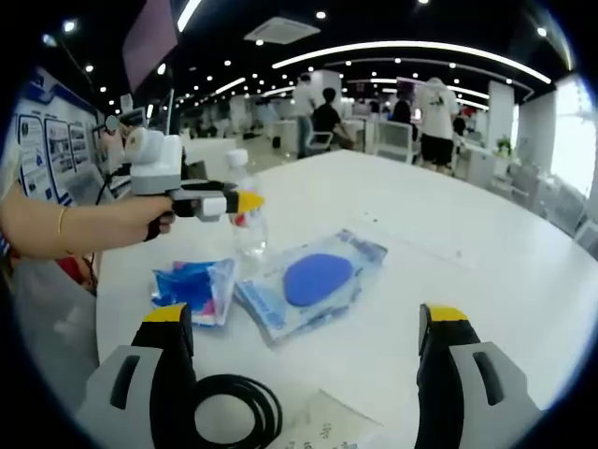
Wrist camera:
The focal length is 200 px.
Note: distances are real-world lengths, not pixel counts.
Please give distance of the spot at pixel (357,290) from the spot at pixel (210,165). It comes to 199 cm.
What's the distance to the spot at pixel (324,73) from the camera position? I'd estimate 424 cm.
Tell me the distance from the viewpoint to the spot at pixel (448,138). It's 166 cm away.
